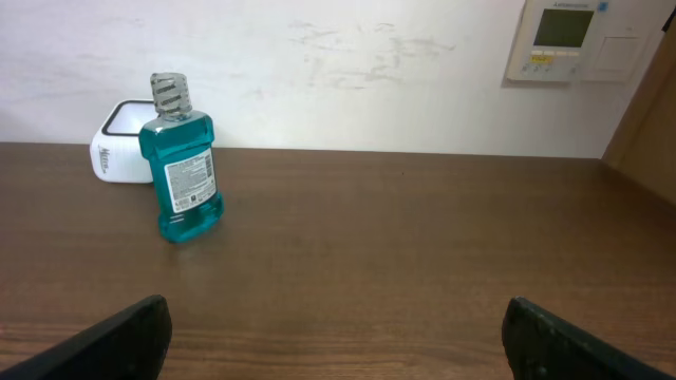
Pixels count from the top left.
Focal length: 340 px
Q: How far off is the wall panel @ (576, 41) from whoever took this picture?
(1) 0.865 metres (2) 0.546 metres
A: (2) 0.546 metres
Q: Estimate how far from the lens the spot at pixel (576, 272) is.
(1) 0.107 metres (2) 0.374 metres (3) 0.200 metres
A: (2) 0.374 metres
Q: I need to know: is the spot at pixel (247, 362) over 0.4 metres from the camera?
(1) Yes (2) No
A: (2) No
Q: Camera-wise, the spot at pixel (525, 284) or the spot at pixel (381, 330), which is closer?
(1) the spot at pixel (525, 284) (2) the spot at pixel (381, 330)
A: (2) the spot at pixel (381, 330)
Q: The spot at pixel (525, 284) to the wall panel @ (576, 41), how far?
(1) 0.431 metres (2) 0.908 metres (3) 4.027 metres (4) 1.912 metres
A: (1) 0.431 metres
Q: If I'm looking through this camera, how far away is the spot at pixel (17, 82)?
(1) 0.286 metres (2) 0.557 metres (3) 1.086 metres
A: (2) 0.557 metres
Q: The spot at pixel (17, 82) and the spot at pixel (381, 330): distance?
(1) 0.687 metres (2) 0.357 metres
A: (1) 0.687 metres
Q: Compute the depth of the spot at pixel (163, 205) in camera coordinates.
(1) 0.120 metres (2) 0.631 metres (3) 0.209 metres (4) 0.363 metres
A: (4) 0.363 metres
